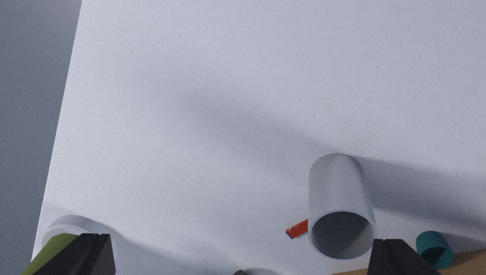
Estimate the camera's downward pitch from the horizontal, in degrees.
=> about 61°
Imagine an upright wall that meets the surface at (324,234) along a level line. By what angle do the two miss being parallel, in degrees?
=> about 0°
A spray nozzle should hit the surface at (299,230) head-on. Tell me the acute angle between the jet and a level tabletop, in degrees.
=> about 89°
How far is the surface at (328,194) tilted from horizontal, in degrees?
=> about 90°
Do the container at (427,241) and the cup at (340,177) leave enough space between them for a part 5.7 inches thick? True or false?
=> false
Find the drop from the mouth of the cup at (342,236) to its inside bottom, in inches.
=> about 3.2 inches
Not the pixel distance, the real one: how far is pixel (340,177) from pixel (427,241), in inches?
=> about 5.2 inches
